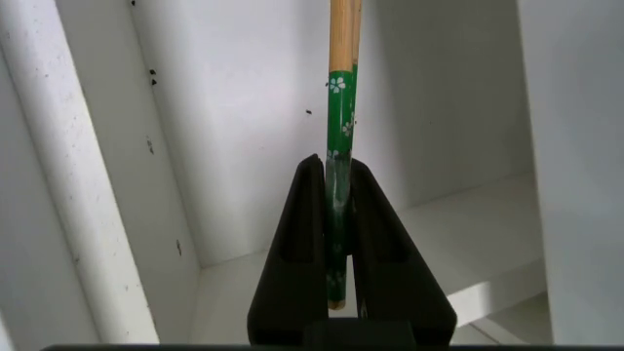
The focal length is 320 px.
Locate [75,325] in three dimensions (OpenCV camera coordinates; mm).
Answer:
(-82, 53, 110)

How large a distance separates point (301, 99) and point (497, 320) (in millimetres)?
182

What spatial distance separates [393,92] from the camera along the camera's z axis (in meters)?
0.251

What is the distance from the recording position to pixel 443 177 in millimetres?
266

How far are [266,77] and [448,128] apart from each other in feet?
0.497

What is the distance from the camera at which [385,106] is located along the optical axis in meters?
0.253

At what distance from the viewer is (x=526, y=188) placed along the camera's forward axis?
24.7cm

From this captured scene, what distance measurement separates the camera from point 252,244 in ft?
0.840

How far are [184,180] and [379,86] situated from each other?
0.168 metres

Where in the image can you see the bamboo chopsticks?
(343, 116)

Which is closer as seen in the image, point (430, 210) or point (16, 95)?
point (16, 95)

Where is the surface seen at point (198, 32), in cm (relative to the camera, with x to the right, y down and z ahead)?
(-8.0, -10.1, 22.6)

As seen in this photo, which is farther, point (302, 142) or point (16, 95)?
point (302, 142)

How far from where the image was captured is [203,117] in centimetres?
23.7

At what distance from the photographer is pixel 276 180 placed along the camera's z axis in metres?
0.247

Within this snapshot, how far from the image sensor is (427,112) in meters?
0.255
